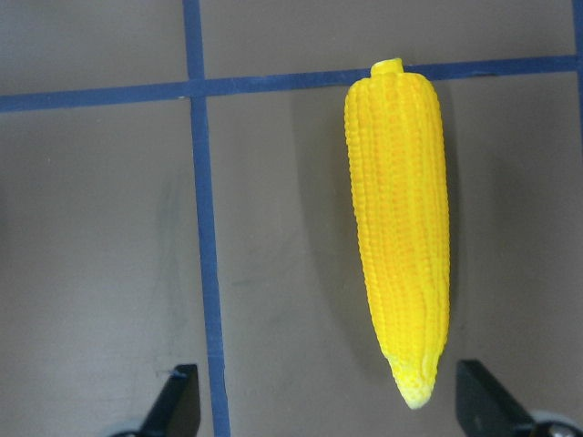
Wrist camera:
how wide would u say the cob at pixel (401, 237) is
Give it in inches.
That'd be about 1.9 inches.

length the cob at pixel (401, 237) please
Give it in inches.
It measures roughly 7.4 inches.

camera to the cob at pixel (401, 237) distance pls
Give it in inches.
I'd say 8.5 inches.

